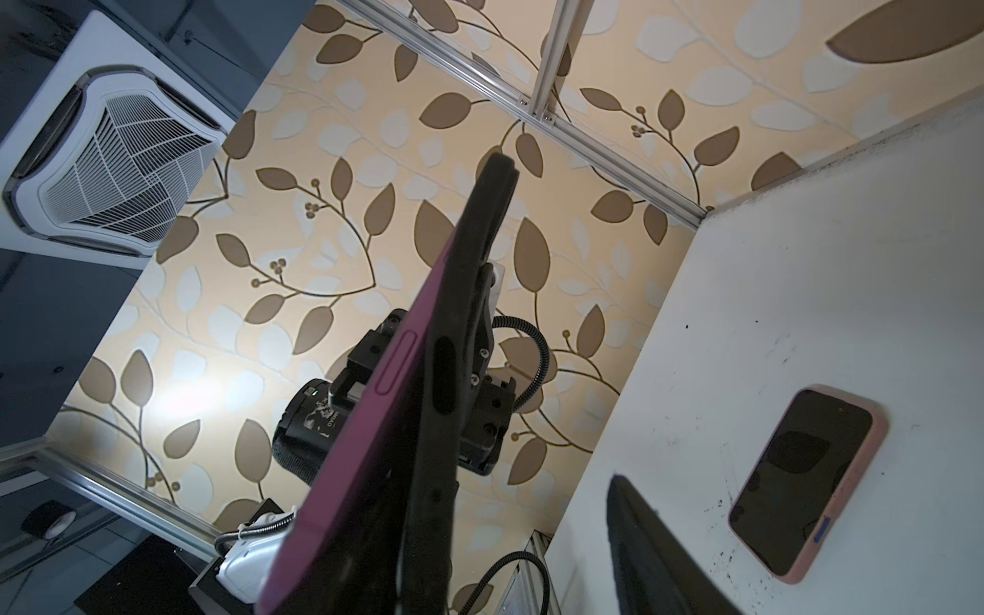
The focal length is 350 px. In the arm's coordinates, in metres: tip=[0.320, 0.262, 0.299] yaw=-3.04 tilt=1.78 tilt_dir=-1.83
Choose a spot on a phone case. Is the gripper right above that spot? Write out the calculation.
Phone case: pixel (879, 424)
Where the gripper would land: below the image
Error right in the image ≈ 0.111 m
Error up in the image ≈ 0.170 m
Image right, in the arm's axes = (cos(yaw), sin(yaw)) = (cos(-3.04), sin(-3.04)) = (-0.995, -0.101)
Image up, in the arm's axes = (-sin(yaw), cos(yaw)) = (0.101, -0.995)
Move = error right * image right + error up * image up = 0.111 * (-0.995, -0.101) + 0.170 * (0.101, -0.995) = (-0.093, -0.180) m
Goal = tip + move = (0.320, 0.262) + (-0.093, -0.180) = (0.227, 0.082) m
Length of the move = sqrt((-0.093)^2 + (-0.180)^2) = 0.203 m
Lined up (within 0.02 m)? 0.203 >= 0.02, so no
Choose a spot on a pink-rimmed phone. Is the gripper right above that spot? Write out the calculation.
Pink-rimmed phone: pixel (832, 430)
Where the gripper would land: below the image
Error right in the image ≈ 0.092 m
Error up in the image ≈ 0.196 m
Image right, in the arm's axes = (cos(yaw), sin(yaw)) = (cos(-3.04), sin(-3.04)) = (-0.995, -0.101)
Image up, in the arm's axes = (-sin(yaw), cos(yaw)) = (0.101, -0.995)
Move = error right * image right + error up * image up = 0.092 * (-0.995, -0.101) + 0.196 * (0.101, -0.995) = (-0.072, -0.204) m
Goal = tip + move = (0.320, 0.262) + (-0.072, -0.204) = (0.248, 0.058) m
Length of the move = sqrt((-0.072)^2 + (-0.204)^2) = 0.216 m
Lined up (within 0.02 m)? 0.216 >= 0.02, so no
